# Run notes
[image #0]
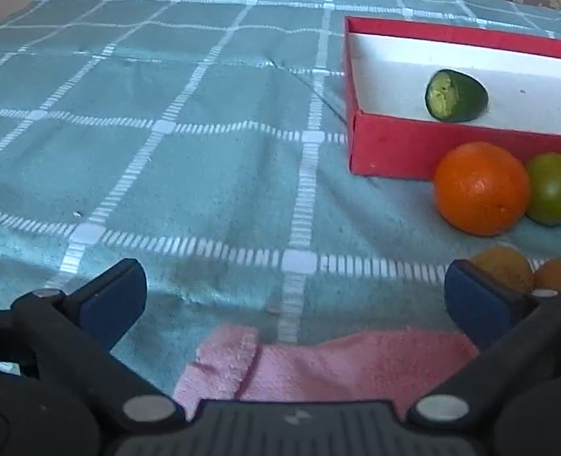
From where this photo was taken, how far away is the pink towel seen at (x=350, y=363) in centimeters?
Roughly 14.1cm from the viewpoint.
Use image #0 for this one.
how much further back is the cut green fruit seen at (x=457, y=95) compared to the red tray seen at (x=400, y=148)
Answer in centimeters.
Roughly 4.1cm.
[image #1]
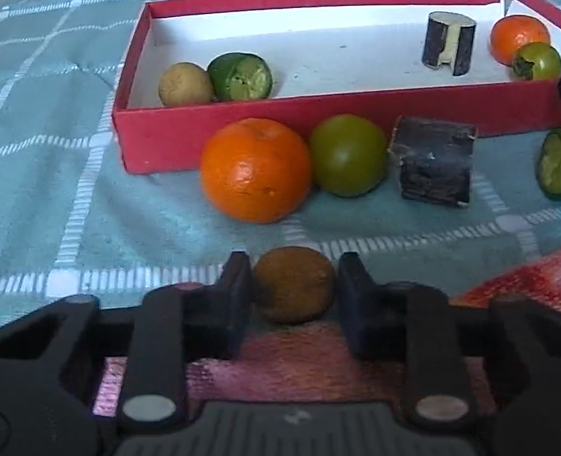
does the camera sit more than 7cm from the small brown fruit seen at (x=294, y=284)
Yes
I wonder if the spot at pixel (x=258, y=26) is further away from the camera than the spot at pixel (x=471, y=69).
Yes
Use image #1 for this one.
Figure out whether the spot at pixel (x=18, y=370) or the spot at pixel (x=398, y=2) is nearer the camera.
The spot at pixel (x=18, y=370), it seems.
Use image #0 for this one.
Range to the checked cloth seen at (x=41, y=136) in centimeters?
26.7cm.
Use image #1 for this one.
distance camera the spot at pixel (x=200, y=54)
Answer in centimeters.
33.5cm from the camera.
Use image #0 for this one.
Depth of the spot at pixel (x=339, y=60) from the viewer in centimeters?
37.7cm or so.
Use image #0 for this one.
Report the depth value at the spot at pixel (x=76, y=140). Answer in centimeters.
Estimated at 26.6cm.
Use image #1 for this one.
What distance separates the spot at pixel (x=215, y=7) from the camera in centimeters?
That's 35.0cm.
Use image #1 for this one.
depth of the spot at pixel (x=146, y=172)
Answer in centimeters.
22.7cm, roughly.
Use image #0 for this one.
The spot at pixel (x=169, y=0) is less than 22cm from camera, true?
No
